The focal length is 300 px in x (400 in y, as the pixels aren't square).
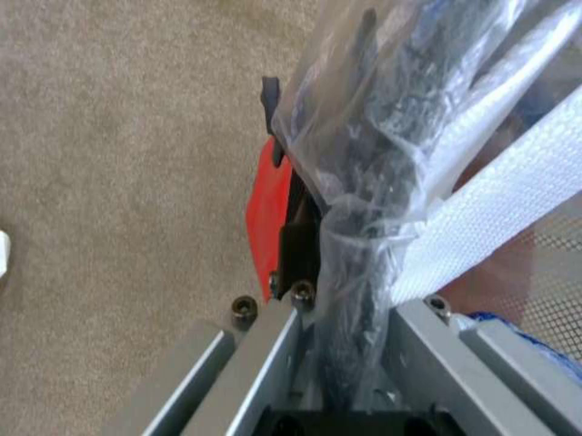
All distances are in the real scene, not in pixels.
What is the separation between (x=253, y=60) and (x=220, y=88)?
66mm

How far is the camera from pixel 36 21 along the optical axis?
410 mm

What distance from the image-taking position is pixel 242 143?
45.4cm

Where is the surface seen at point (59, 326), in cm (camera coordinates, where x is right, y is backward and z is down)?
(-28.6, -36.3, 10.1)

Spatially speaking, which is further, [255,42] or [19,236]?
[255,42]

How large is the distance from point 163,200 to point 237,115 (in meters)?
0.146

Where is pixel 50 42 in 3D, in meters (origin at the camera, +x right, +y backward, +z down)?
(-0.332, -0.408, -0.183)

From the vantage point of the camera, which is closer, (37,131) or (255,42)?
(37,131)

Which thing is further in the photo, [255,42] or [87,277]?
[255,42]

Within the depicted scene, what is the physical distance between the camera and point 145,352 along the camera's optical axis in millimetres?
384

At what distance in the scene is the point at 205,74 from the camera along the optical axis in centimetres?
45.2

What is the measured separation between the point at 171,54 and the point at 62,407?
379mm

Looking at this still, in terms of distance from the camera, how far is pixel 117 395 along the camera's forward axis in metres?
0.371

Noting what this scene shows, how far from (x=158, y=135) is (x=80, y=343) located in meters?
0.225

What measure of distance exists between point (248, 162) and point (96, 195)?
8.21 inches

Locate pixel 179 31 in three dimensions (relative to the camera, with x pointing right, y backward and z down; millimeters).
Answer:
(-168, -449, -213)

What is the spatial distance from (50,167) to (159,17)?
0.220 metres

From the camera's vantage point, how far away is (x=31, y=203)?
1.229ft

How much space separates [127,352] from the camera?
37.8cm

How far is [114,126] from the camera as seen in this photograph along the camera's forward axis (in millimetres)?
409

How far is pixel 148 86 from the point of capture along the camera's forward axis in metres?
0.428
